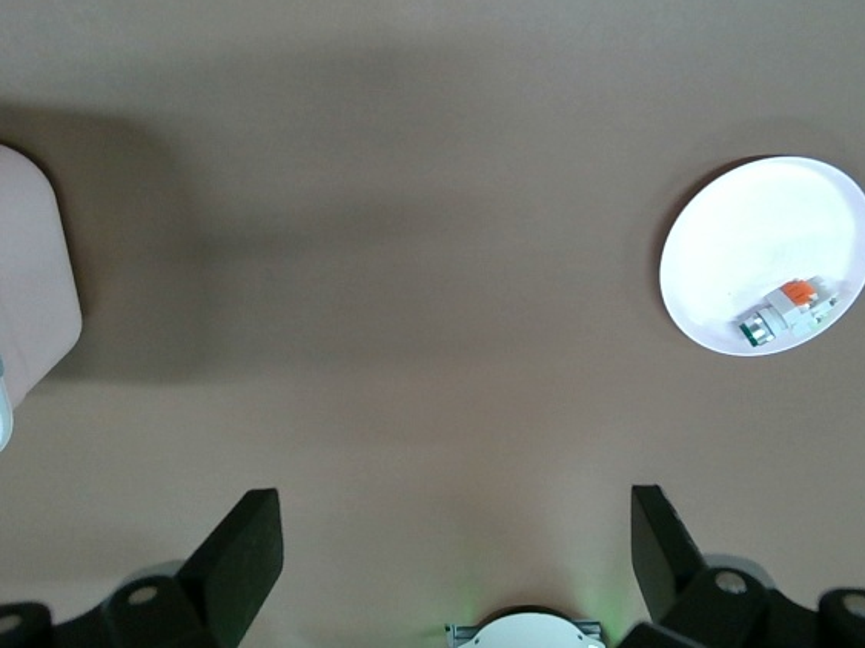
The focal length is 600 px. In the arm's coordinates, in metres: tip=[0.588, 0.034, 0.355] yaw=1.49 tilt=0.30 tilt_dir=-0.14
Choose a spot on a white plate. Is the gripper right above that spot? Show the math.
White plate: at (784, 218)
Where the gripper would land: (483, 180)
Gap right in the image ≈ 0.258 m
Gap up in the image ≈ -0.036 m
Image right, in the arm's axes = (cos(yaw), sin(yaw)) = (cos(1.49), sin(1.49)) = (0.081, 0.997)
Image up, in the arm's axes = (-sin(yaw), cos(yaw)) = (-0.997, 0.081)
Move = gap right × image right + gap up × image up = 0.258 × (0.081, 0.997) + (-0.036) × (-0.997, 0.081) = (0.057, 0.254) m
Target = tip + move = (0.588, 0.034) + (0.057, 0.254) = (0.645, 0.288) m
Distance to move = √(0.057² + 0.254²) = 0.260 m
Lined up (within 0.02 m)? 0.260 ≥ 0.02, so no
